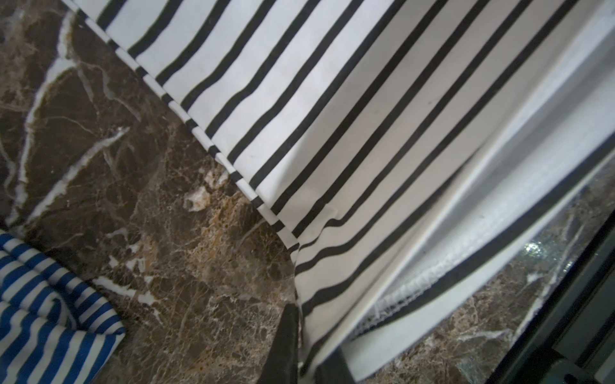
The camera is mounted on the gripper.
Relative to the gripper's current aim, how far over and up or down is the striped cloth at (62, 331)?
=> 5 in to the left, then 1 in down.
